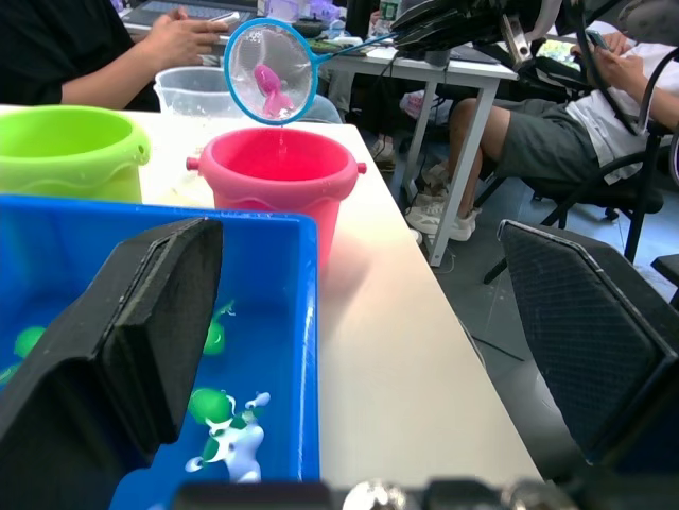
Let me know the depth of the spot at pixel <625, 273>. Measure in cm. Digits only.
6.7

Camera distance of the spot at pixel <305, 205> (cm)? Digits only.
27.5

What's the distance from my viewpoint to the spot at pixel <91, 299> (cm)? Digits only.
6.1

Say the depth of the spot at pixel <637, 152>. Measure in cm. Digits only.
115.9

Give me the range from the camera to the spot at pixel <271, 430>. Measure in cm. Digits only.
20.3

